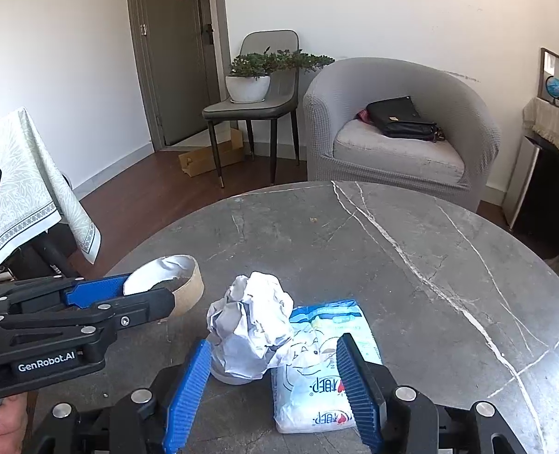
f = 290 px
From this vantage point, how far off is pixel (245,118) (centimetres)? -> 122.7cm
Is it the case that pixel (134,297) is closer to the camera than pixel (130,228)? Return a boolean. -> True
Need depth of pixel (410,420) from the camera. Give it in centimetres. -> 5.7cm
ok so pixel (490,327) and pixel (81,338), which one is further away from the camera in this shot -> Pixel (490,327)
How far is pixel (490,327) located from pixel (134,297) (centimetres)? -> 24.1cm
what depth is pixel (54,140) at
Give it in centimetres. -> 138.9cm
